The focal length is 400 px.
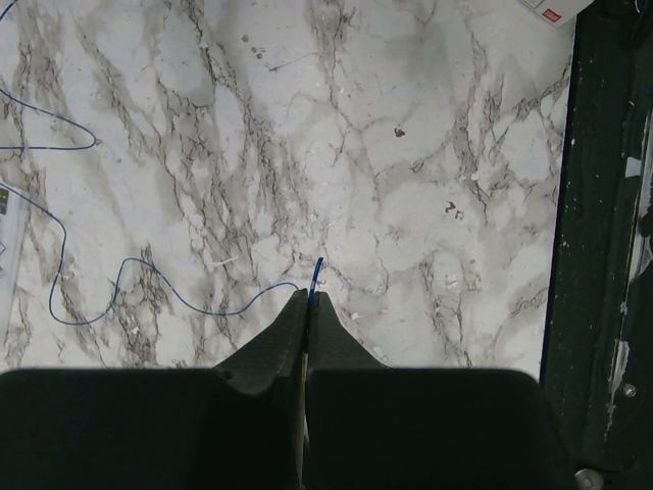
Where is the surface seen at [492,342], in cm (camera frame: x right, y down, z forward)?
(15.4, 8.8, 37.7)

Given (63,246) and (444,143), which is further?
(63,246)

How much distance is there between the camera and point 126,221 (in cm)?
38.2

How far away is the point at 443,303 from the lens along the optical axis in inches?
14.69

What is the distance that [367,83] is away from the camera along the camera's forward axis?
0.342 metres

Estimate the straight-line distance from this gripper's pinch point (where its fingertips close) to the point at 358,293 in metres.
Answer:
0.232

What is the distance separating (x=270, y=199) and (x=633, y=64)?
1.058 feet

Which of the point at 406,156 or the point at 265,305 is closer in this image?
the point at 406,156

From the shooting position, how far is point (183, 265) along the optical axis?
1.266 ft

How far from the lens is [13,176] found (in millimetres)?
382

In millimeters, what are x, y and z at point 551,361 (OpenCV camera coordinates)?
(210, 106, 376)

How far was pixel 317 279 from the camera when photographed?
37.8cm

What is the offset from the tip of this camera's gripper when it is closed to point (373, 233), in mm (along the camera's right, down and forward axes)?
(47, -34, 217)

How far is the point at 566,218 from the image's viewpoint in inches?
13.80

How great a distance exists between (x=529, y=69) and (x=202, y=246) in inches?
12.87

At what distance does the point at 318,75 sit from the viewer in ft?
1.128

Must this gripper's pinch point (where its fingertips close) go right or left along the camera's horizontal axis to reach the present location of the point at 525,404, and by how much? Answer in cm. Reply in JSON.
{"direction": "right", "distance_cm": 2.2}

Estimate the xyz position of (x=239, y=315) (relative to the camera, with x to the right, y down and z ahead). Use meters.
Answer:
(-0.089, 0.064, 0.391)

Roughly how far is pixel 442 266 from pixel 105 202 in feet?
1.063

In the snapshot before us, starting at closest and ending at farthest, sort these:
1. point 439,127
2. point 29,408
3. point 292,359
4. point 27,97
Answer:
point 29,408, point 292,359, point 439,127, point 27,97

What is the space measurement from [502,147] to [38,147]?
1.401 feet

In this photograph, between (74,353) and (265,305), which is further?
(74,353)

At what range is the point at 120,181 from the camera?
0.375m

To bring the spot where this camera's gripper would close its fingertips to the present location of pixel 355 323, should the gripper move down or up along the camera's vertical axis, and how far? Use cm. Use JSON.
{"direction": "down", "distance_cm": 5.1}

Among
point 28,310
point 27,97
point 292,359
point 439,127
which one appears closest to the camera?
point 292,359

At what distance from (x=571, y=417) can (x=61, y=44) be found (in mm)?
590

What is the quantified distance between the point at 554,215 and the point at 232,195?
0.290 m
